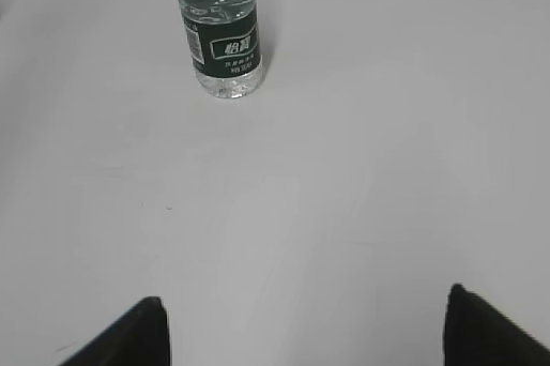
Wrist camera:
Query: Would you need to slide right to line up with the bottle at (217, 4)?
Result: No.
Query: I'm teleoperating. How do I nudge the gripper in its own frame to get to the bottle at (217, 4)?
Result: 6.1 cm left, 5.3 cm up, 33.2 cm forward.
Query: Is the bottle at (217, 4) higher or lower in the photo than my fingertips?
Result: Higher.
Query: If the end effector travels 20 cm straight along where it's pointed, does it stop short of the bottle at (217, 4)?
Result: Yes.
